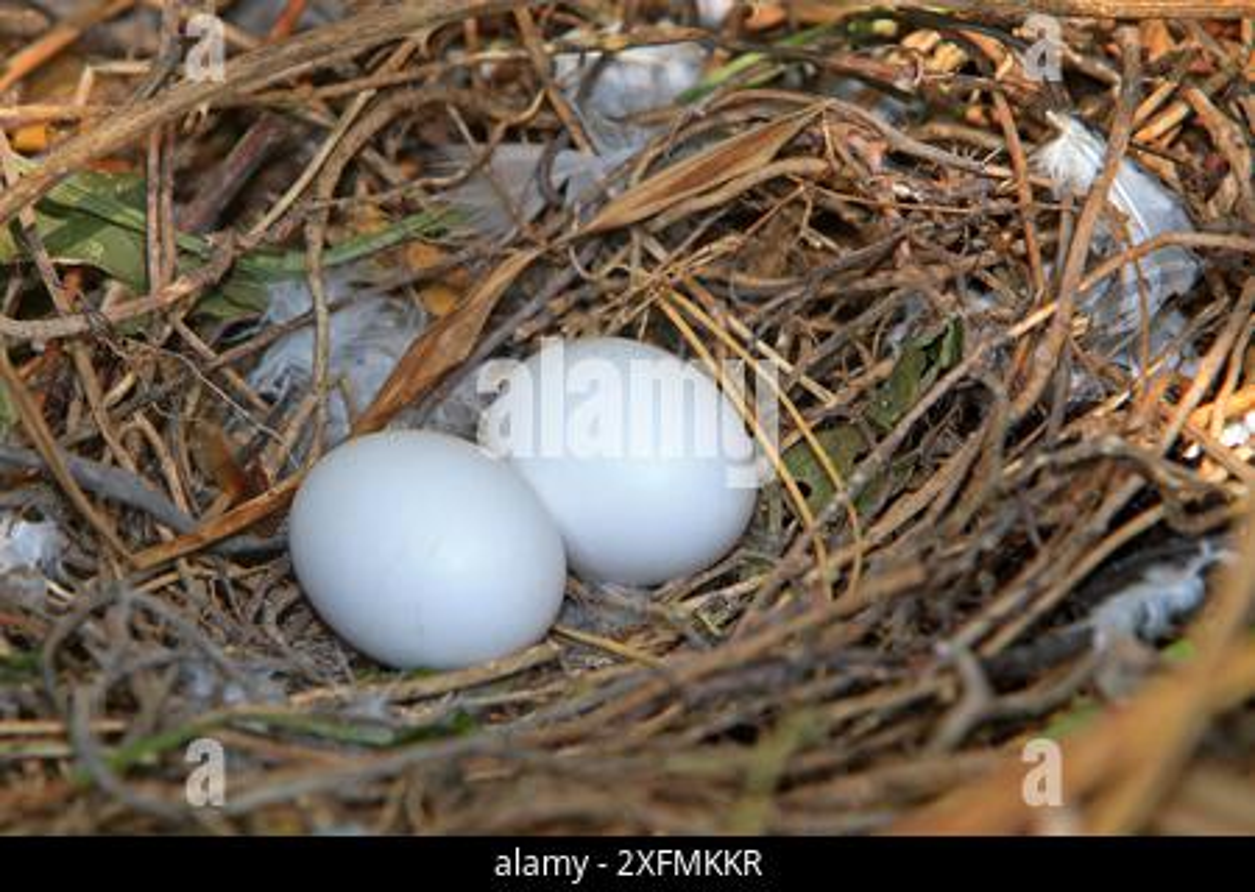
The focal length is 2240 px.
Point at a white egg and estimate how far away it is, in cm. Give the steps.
Location: (425, 550)
Edge pixels: (297, 497), (559, 606)
Apparent span = √((559 - 297)² + (606 - 497)²) = 284 px
Real span ≈ 3.8 cm
Depth = focal length × real span / apparent span = 2240 × 3.8 / 284 = 30.0 cm
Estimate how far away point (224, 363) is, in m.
0.34
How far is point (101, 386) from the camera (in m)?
0.33
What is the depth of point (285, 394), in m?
0.35
